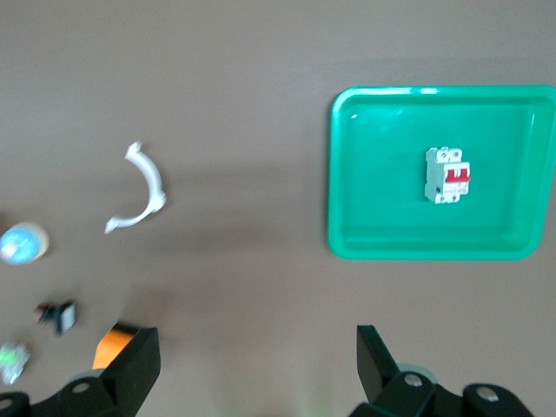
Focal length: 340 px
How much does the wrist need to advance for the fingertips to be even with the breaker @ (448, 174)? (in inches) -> 12 in.
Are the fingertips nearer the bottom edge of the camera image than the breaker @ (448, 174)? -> Yes.
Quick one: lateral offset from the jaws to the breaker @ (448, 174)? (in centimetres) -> Right by 25 cm.
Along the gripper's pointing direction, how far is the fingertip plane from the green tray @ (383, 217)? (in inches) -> 15 in.
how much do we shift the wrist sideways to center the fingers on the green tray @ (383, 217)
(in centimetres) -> Right by 18 cm.
